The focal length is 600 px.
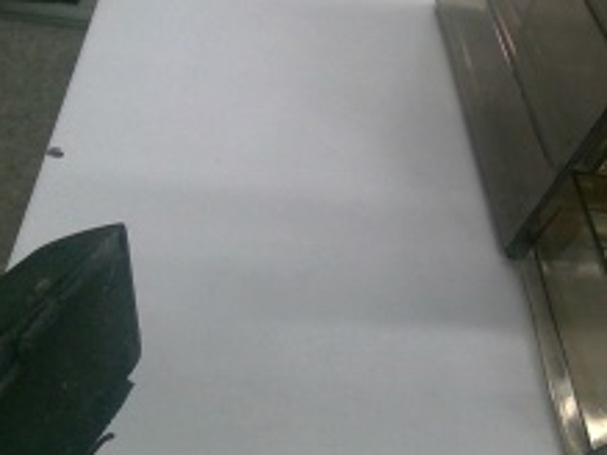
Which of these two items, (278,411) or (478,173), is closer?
(278,411)

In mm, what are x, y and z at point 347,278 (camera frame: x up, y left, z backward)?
(-15, -13, -172)

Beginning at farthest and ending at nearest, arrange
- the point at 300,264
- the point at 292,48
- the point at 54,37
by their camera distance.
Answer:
the point at 54,37 → the point at 292,48 → the point at 300,264

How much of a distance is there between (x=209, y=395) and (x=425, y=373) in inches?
2.20

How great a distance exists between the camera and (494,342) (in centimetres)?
16.6

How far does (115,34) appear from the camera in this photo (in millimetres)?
224

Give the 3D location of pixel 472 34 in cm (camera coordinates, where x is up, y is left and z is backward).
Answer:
(7.2, -6.3, -22.0)

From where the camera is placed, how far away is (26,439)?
6.3 centimetres

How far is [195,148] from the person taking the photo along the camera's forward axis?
19.5 cm

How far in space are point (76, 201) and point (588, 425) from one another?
0.149 m

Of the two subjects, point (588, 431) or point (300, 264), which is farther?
point (300, 264)

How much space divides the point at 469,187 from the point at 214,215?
0.285ft

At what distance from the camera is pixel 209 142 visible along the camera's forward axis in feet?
0.647

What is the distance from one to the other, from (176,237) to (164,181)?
2.1 cm

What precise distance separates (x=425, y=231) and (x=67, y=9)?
4.337 ft

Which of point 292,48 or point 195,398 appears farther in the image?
point 292,48

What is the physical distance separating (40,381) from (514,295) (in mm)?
145

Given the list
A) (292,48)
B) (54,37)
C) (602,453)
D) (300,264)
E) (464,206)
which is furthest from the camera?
(54,37)

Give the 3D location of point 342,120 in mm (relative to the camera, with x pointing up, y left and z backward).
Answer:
(38, -14, -215)

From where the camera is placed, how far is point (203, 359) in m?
0.151

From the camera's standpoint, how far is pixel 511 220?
179mm

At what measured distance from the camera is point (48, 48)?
48.38 inches

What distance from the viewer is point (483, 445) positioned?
0.480ft
